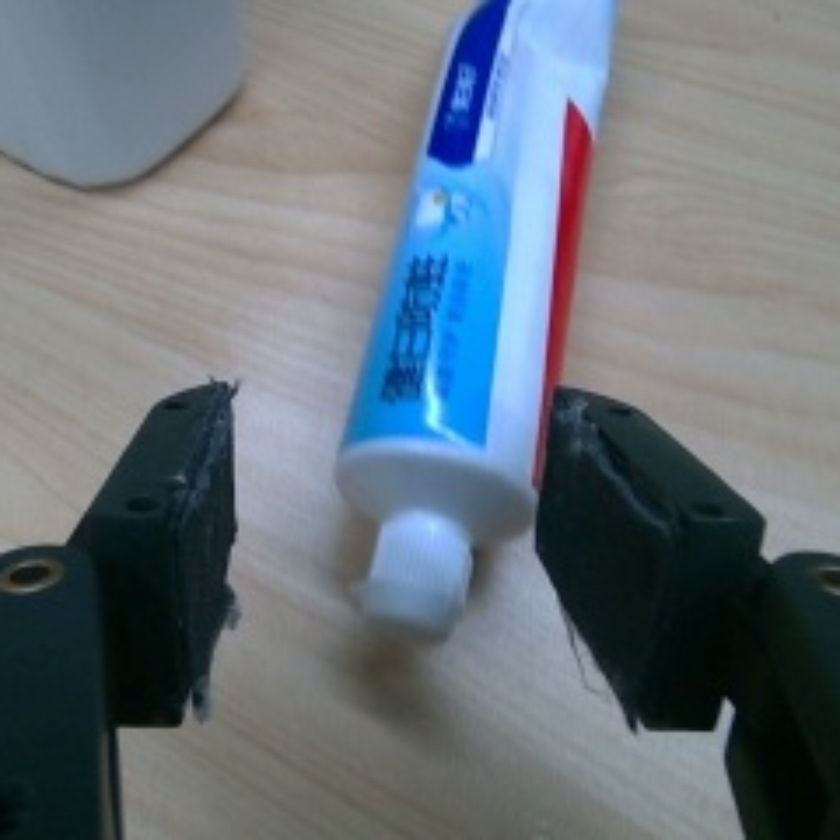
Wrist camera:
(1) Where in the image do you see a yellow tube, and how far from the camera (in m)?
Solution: No yellow tube in view, so I can't say.
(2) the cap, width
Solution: 0.017 m, roughly.
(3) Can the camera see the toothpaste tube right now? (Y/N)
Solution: Y
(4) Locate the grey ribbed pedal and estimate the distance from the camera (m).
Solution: I don't see a grey ribbed pedal.
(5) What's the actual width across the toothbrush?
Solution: This photo doesn't show any toothbrush.
